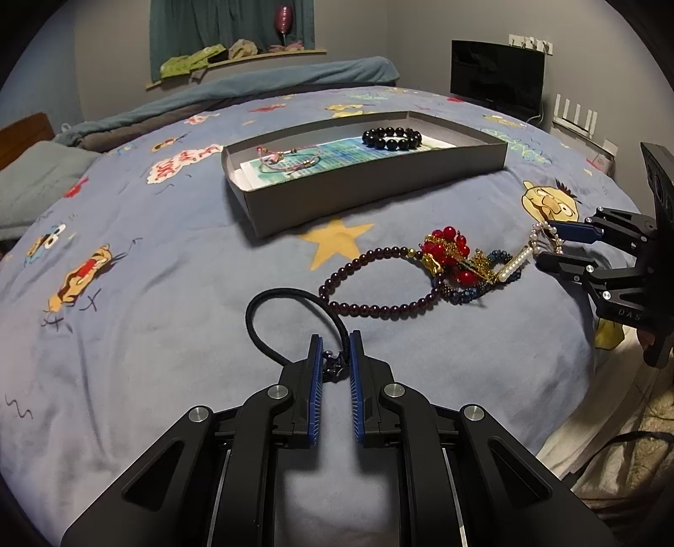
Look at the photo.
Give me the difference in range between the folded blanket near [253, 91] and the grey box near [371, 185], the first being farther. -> approximately 0.733 metres
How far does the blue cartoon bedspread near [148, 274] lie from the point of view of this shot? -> approximately 0.146 metres
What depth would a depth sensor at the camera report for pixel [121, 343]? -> approximately 0.110 metres
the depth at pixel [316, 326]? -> approximately 0.132 metres
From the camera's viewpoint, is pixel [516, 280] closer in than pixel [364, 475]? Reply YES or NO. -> NO
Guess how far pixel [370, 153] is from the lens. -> approximately 0.284 metres
